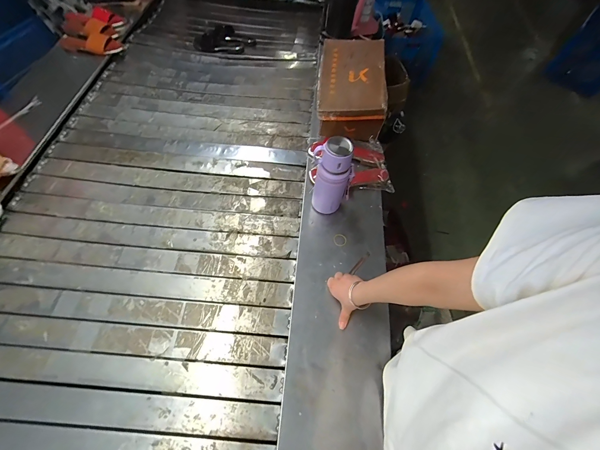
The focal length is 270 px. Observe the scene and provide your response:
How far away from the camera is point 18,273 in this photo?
0.68m

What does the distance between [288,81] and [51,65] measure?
3.207 feet

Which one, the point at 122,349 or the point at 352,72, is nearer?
the point at 122,349

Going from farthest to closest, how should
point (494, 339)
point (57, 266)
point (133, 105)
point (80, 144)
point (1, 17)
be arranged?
point (1, 17) → point (133, 105) → point (80, 144) → point (57, 266) → point (494, 339)

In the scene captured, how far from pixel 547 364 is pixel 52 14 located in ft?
8.72

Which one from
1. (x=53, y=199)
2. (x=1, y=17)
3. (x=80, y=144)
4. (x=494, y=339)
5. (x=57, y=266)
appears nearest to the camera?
(x=494, y=339)

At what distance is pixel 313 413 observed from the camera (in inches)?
21.90

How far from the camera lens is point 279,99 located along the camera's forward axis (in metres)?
1.07

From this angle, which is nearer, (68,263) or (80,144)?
(68,263)

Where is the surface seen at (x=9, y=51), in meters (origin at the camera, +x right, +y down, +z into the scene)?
(-1.883, -1.124, 1.744)

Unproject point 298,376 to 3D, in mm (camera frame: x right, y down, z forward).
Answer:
(-3, 326, 579)

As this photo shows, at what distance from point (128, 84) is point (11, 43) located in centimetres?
147.1

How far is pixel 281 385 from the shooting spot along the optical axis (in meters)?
0.59

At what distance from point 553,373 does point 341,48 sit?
100.2 cm

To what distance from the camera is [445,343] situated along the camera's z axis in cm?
29.0

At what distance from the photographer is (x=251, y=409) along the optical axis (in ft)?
1.88

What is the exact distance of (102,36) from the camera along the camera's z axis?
1.09 m

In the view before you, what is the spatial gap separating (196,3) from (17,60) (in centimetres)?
138.8

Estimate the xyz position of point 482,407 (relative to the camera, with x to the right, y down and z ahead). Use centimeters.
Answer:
(15.0, 15.0, 22.2)

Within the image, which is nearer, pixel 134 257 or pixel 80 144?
pixel 134 257

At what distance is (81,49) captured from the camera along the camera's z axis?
3.594 ft

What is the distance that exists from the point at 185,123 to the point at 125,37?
64.7 centimetres

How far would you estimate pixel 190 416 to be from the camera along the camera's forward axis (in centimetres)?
56.4
